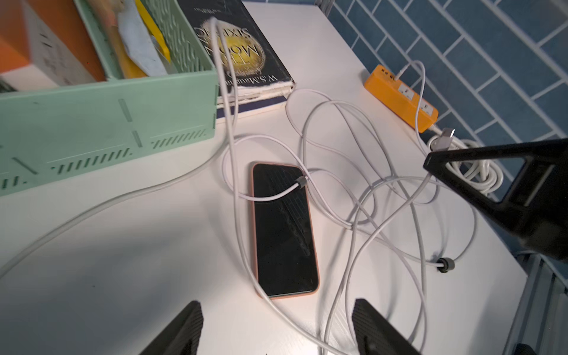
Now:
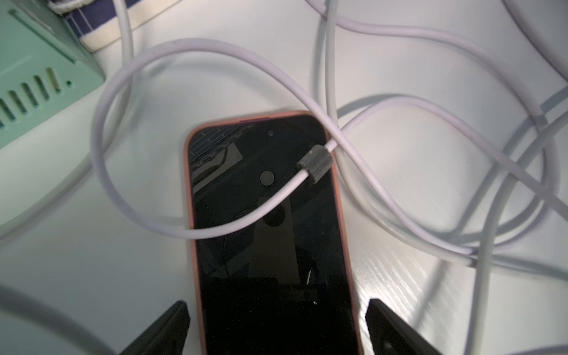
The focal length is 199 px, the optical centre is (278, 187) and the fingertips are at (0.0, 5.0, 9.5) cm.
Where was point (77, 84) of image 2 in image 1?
[207, 135]
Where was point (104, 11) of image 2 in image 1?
[221, 113]
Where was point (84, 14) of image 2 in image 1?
[217, 112]
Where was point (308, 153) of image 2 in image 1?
[298, 178]
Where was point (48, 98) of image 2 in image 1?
[194, 138]
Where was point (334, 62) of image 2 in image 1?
[306, 152]
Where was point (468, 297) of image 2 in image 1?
[350, 242]
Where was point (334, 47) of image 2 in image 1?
[306, 147]
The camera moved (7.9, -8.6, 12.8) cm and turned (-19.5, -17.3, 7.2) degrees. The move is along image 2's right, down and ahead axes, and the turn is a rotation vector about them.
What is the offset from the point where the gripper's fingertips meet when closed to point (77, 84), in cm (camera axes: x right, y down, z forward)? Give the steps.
In image 1: (207, 135)
Lens distortion: small
With the camera's turn undone = (207, 135) rotated by (19.5, 17.3, -7.2) degrees = (254, 66)
Parallax in x = 254 - 77 = 177 px
Pixels from centre = 254 - 278 = -24 px
Depth = (focal length × move right - pixels from centre × move ahead) / parallax = (199 × 7.9 - (-24) × 12.8) / 177 = (1572.1 - (-307.2)) / 177 = 1879.3 / 177 = 10.6 cm
Right of the camera ≈ -10.7 cm
Down from the camera ≈ -5.2 cm
From the fingertips = (right, down, depth) - fingertips = (-10.7, -5.2, 10.6) - (0.0, 5.0, 9.5) = (-10.7, -10.2, 1.1) cm
If I closed now, would that point be between the fingertips? no
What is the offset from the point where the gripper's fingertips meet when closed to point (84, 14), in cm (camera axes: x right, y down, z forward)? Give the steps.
In image 1: (217, 112)
Lens distortion: small
With the camera's turn undone = (217, 112) rotated by (19.5, 17.3, -7.2) degrees = (259, 33)
Parallax in x = 259 - 84 = 175 px
Pixels from centre = 259 - 278 = -19 px
Depth = (focal length × move right - pixels from centre × move ahead) / parallax = (199 × 7.9 - (-19) × 12.8) / 175 = (1572.1 - (-243.2)) / 175 = 1815.3 / 175 = 10.4 cm
Right of the camera ≈ -10.1 cm
Down from the camera ≈ -8.6 cm
From the fingertips = (right, down, depth) - fingertips = (-10.1, -8.6, 10.4) - (0.0, 5.0, 9.5) = (-10.1, -13.6, 0.9) cm
If I closed now, would that point be between the fingertips? no
